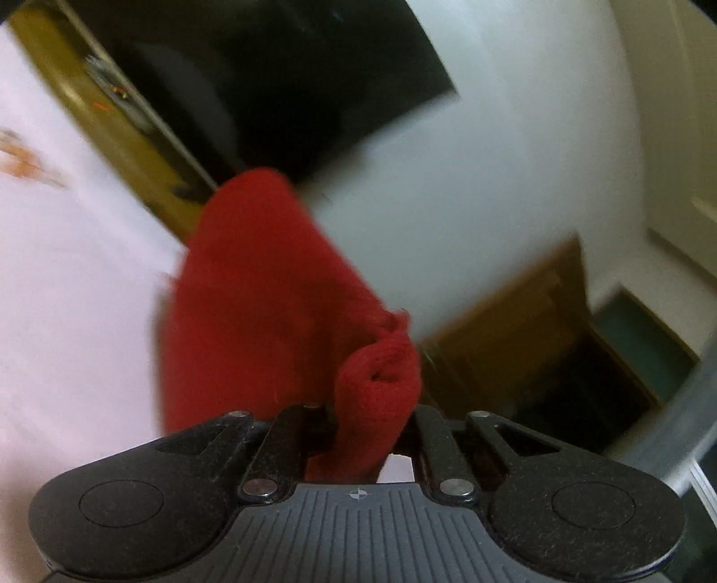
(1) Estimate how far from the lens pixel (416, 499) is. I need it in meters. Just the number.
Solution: 0.06
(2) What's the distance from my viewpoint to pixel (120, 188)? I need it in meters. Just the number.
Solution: 0.29
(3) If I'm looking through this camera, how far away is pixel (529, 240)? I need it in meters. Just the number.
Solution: 1.48
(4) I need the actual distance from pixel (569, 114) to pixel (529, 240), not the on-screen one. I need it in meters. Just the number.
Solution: 0.68
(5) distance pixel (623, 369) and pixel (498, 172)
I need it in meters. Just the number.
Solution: 1.58
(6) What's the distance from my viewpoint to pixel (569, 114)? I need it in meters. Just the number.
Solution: 1.13
